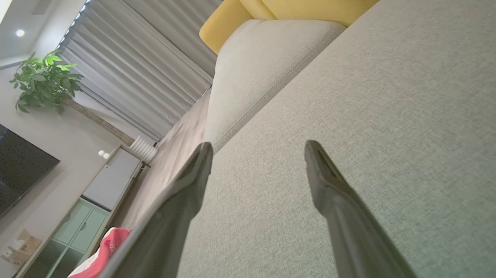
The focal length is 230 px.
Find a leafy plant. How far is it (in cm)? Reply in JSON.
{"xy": [45, 82], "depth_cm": 266.6}
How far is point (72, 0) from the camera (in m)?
3.050
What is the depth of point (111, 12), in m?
3.199
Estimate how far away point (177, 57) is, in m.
3.543
